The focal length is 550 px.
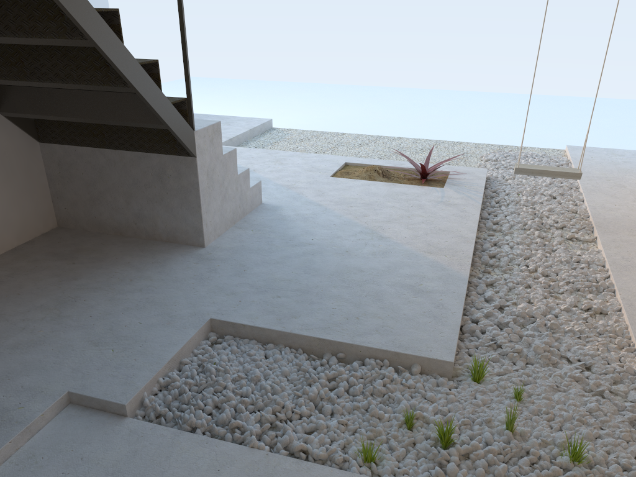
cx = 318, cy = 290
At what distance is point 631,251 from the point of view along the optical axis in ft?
12.0

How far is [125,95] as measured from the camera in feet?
9.57

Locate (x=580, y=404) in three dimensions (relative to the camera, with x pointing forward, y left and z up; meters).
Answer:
(2.29, -1.10, -0.48)

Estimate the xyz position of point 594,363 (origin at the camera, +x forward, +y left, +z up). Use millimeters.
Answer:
(2551, -1287, -338)

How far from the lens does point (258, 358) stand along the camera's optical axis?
2.57 m

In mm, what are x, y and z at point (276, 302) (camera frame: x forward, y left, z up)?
(2887, 221, -62)

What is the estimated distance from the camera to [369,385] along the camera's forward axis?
240 centimetres

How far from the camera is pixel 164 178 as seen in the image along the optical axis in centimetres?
338

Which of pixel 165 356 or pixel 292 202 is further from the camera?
pixel 292 202

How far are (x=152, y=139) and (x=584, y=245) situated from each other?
116 inches

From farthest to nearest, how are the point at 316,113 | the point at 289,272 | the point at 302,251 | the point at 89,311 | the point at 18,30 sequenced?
the point at 316,113 → the point at 302,251 → the point at 289,272 → the point at 89,311 → the point at 18,30

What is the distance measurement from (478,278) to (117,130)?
2.37 metres

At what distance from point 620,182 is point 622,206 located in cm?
76

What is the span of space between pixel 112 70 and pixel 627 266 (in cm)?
317

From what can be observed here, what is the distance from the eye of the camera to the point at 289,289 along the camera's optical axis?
119 inches

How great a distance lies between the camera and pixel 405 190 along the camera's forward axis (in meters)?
4.63

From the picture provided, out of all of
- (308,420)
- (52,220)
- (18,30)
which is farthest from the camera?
(52,220)

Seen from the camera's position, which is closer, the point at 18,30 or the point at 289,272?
the point at 18,30

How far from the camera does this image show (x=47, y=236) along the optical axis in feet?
12.0

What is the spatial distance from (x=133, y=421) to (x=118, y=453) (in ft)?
0.56

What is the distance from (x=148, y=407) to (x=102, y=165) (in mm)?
1905

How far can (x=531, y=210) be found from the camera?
438 centimetres

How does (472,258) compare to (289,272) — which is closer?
(289,272)
